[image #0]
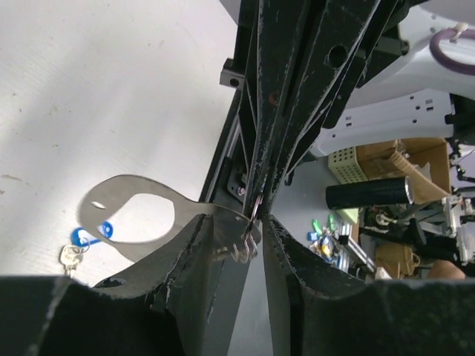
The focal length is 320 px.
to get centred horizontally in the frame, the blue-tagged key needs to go right.
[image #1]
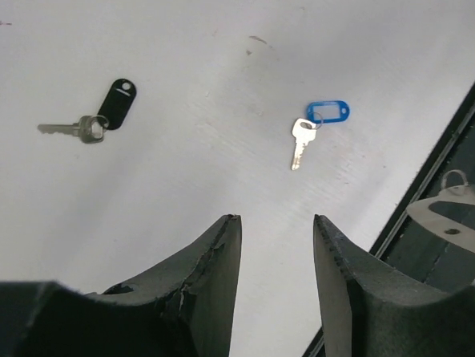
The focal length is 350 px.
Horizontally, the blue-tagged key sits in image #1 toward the right.
